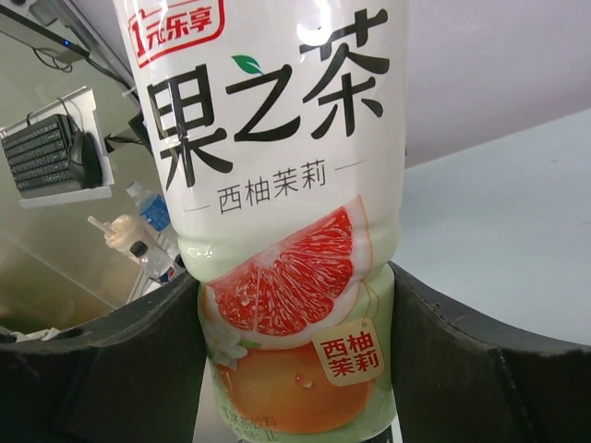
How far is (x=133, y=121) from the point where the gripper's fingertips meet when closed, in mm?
446

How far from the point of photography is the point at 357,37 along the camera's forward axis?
0.086m

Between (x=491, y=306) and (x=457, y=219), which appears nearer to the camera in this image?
(x=491, y=306)

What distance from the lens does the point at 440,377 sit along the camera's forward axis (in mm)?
77

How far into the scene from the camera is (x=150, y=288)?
32.97 inches

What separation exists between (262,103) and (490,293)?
0.507 meters

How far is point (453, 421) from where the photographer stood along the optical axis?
0.240 feet

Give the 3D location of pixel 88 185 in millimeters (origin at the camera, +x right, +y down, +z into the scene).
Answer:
(-395, -72, 669)

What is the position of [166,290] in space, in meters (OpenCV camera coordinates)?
(-0.039, 0.020, 0.106)

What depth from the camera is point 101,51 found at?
64.6cm

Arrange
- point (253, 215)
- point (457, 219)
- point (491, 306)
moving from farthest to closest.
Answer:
point (457, 219) > point (491, 306) > point (253, 215)

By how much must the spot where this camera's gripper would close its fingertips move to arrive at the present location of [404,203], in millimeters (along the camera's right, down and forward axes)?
(201, -56, 541)

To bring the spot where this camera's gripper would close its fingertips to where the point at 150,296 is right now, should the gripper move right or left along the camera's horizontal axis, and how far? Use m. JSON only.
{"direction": "left", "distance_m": 0.041}

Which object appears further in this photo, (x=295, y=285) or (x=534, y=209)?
(x=534, y=209)

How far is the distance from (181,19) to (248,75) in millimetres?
20

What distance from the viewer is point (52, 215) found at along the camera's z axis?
949 mm

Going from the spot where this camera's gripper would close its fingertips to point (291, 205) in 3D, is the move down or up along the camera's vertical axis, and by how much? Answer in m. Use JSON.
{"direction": "up", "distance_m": 0.022}

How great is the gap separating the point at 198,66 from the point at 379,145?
50mm

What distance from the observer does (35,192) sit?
0.801m

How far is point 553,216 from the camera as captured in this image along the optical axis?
20.90 inches

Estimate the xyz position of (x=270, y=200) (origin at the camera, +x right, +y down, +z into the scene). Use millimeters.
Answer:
(-8, -6, 97)

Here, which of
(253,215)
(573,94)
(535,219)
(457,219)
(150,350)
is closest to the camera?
(150,350)

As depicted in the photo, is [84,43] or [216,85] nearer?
[216,85]

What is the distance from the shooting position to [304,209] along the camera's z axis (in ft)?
0.323

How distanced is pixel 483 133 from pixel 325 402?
760 mm

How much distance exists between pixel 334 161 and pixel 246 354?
0.211 ft
